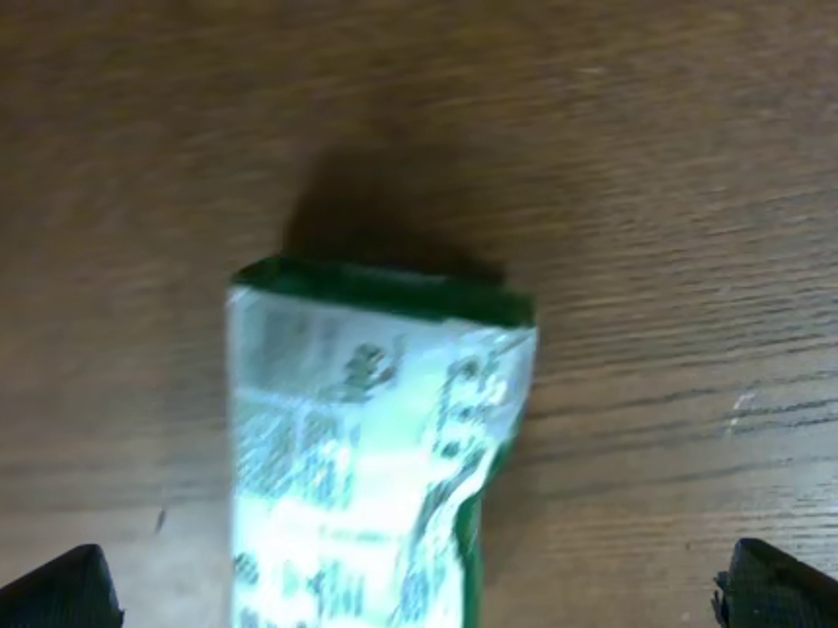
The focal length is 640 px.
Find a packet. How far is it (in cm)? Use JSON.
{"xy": [375, 478], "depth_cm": 11.7}
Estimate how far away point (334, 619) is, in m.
0.13
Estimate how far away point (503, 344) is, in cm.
10.7
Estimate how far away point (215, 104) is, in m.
0.13
